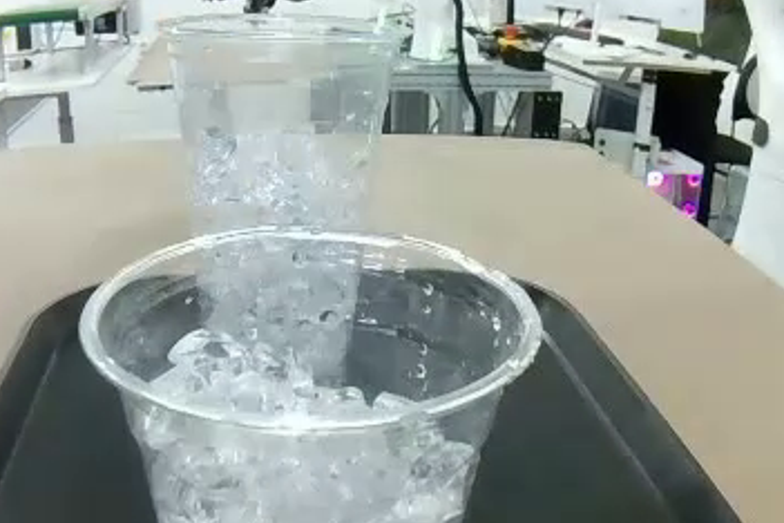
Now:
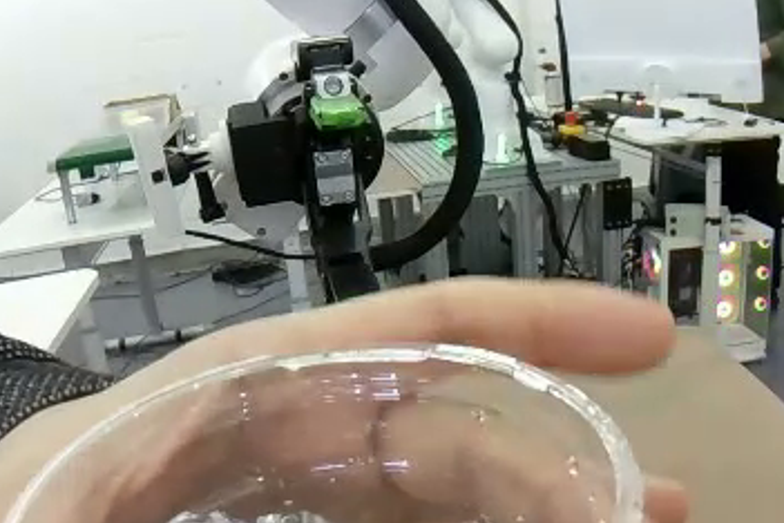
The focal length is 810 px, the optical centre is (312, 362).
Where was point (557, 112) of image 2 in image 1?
[498, 29]
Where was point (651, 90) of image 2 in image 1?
[591, 9]
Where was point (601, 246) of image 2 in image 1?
hidden
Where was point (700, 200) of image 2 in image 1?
[631, 127]
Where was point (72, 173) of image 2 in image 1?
[8, 33]
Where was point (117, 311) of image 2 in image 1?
hidden
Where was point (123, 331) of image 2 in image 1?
hidden
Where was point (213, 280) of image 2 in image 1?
hidden
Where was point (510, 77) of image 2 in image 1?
out of view
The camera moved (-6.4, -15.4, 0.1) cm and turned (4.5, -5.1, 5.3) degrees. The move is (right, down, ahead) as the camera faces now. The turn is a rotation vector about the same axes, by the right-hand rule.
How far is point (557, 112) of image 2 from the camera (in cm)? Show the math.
In image 1: (498, 29)
Lens distortion: too large to triangulate
Depth by eye ≈ 256.4 cm
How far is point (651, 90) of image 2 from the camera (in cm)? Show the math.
In image 1: (591, 9)
Lens distortion: too large to triangulate
Depth by eye ≈ 214.2 cm
